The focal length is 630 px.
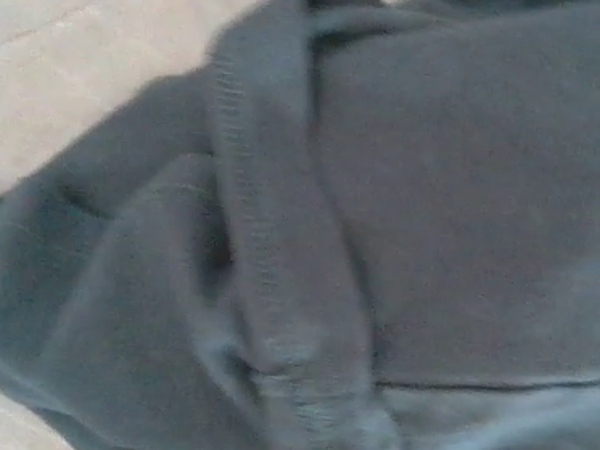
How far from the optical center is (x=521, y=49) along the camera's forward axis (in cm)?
12.8

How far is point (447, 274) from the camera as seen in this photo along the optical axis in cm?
13.5

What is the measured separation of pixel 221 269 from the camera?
0.529 feet

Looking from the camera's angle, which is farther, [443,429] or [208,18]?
[208,18]

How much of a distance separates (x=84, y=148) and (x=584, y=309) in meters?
0.156

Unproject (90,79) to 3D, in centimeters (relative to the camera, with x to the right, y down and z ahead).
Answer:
(-6.5, -4.6, 20.9)

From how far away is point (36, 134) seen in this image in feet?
0.706

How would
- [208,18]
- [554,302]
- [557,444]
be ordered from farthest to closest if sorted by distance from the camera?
[208,18] → [557,444] → [554,302]

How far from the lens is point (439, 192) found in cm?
13.4

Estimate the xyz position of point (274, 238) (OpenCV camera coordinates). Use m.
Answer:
(-0.005, 0.003, 0.144)

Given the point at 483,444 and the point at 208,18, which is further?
the point at 208,18

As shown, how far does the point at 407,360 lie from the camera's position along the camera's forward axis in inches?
5.52

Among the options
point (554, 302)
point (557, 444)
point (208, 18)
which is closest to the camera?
point (554, 302)

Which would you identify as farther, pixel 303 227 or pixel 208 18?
pixel 208 18

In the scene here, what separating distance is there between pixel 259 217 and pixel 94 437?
0.106m

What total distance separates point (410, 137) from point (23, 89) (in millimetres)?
140

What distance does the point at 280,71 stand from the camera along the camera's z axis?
0.142 meters

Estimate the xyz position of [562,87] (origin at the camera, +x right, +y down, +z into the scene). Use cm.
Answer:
(5.3, -2.8, 12.4)

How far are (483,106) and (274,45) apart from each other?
47 mm

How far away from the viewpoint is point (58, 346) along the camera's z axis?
177mm

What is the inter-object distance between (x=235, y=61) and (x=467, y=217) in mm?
61

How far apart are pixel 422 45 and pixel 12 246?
0.127 m

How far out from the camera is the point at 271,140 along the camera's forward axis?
142 millimetres
